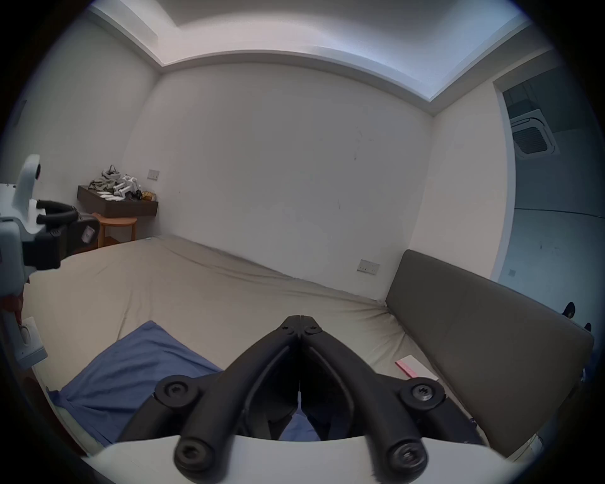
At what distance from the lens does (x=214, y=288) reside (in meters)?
0.845

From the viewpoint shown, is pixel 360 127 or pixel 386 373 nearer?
pixel 386 373

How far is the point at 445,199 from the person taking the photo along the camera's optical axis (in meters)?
0.976

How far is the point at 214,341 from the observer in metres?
0.514

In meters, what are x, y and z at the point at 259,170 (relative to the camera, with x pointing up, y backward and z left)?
(0.551, -1.282, 0.335)

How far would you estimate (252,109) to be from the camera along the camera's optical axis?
1.202 metres

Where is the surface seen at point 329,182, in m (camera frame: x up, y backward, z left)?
(0.445, -1.283, -0.203)

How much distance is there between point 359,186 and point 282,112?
34.10 inches

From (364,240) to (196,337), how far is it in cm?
124.7

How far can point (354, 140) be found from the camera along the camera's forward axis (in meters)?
1.228

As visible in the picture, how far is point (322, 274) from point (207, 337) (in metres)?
1.001

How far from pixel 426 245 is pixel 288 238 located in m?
1.040

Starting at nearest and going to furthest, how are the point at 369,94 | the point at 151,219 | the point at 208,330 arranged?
1. the point at 208,330
2. the point at 369,94
3. the point at 151,219

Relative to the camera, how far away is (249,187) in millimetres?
1302

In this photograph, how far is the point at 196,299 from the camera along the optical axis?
69.7cm

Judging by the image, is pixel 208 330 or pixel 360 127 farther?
pixel 360 127

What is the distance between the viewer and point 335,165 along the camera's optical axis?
1263 mm
